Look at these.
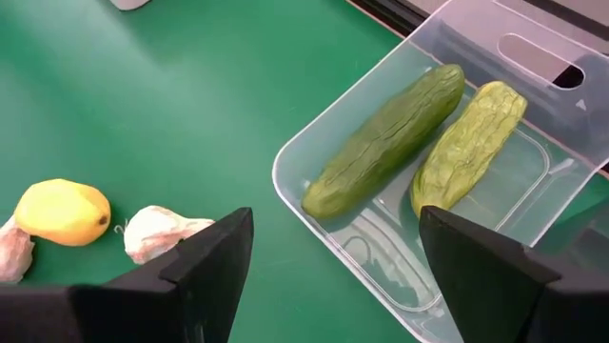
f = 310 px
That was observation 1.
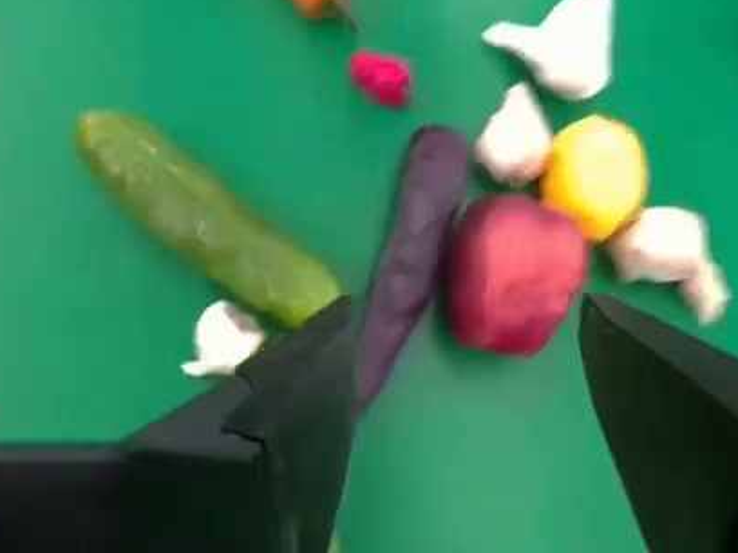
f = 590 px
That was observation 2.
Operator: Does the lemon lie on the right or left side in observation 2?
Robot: Right
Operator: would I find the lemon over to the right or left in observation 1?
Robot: Left
